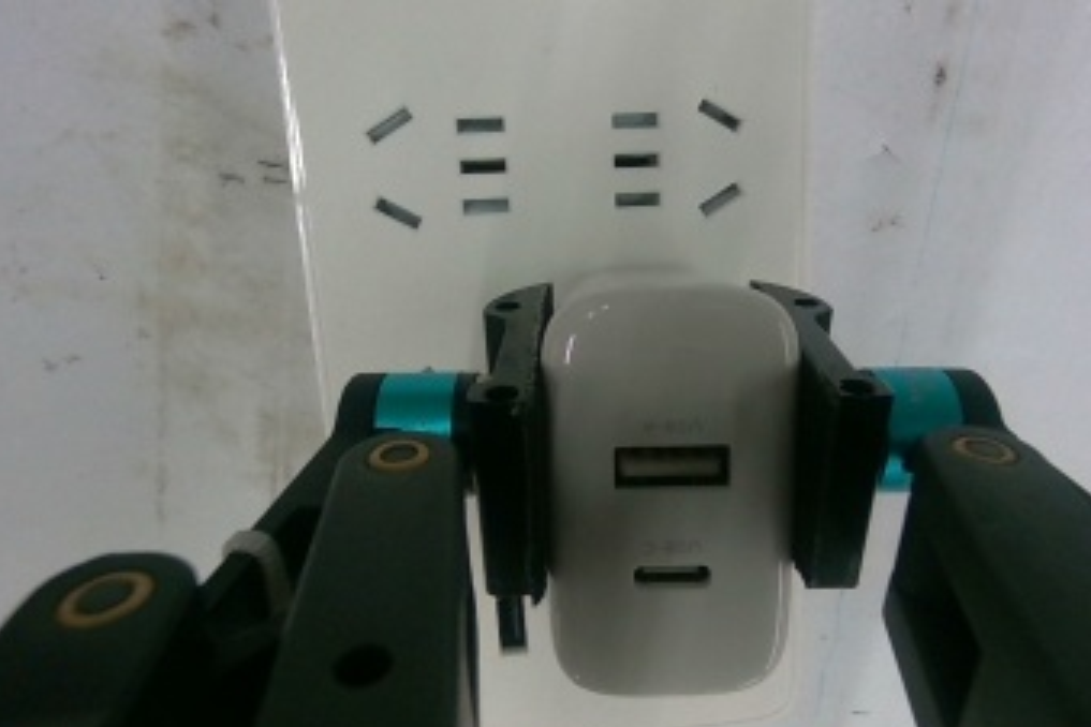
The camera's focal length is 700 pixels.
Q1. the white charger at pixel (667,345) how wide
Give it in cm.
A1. Close to 3.1 centimeters.

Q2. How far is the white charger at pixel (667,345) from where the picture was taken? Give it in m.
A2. Somewhere near 0.087 meters.

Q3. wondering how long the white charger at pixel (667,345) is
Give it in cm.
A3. Roughly 5.8 centimeters.

